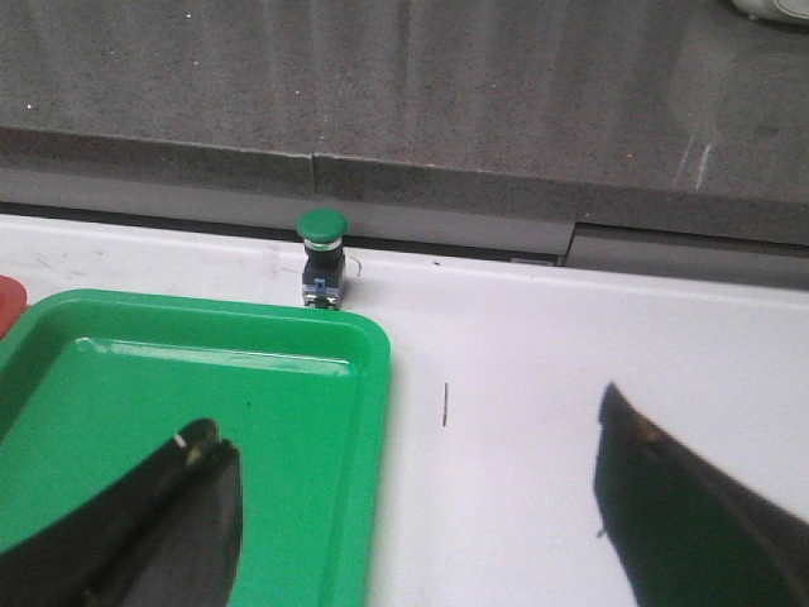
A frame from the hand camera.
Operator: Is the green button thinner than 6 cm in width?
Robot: Yes.
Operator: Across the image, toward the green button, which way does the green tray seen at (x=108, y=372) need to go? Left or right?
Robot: Right.
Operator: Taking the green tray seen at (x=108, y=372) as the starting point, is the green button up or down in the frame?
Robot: Up.
